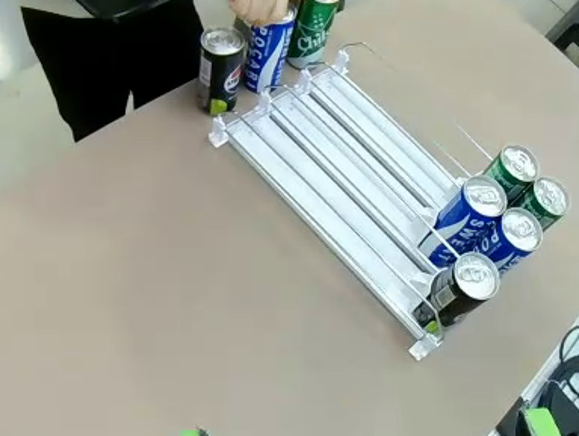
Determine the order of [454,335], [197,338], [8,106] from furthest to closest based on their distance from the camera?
[8,106], [454,335], [197,338]

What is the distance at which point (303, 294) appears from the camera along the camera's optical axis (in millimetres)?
615

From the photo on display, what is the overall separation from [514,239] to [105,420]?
0.460 meters

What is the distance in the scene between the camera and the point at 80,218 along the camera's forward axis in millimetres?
609

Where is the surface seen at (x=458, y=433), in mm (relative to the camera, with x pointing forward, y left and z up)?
(565, -191, -242)

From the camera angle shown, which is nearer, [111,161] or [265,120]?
[111,161]

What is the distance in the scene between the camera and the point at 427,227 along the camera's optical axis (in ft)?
2.246

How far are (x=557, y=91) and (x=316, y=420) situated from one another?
2.378ft

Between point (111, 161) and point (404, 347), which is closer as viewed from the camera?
point (404, 347)

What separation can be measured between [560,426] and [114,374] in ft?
2.117

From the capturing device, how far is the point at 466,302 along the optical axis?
52.1cm

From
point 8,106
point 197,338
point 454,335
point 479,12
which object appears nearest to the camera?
point 197,338

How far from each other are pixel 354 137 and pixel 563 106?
0.429 m

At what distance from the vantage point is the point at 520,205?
601 millimetres

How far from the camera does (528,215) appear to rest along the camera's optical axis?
55.3 centimetres

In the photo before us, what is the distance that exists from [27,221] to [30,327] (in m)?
0.129

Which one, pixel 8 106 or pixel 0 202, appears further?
pixel 8 106

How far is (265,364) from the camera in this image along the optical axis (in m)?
0.568

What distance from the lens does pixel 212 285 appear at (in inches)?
23.63

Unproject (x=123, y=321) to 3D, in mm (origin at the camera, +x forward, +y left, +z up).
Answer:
(561, 179, -108)

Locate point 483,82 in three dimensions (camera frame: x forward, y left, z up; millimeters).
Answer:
(855, -317, 230)

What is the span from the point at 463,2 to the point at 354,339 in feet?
2.328

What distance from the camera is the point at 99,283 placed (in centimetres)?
57.6
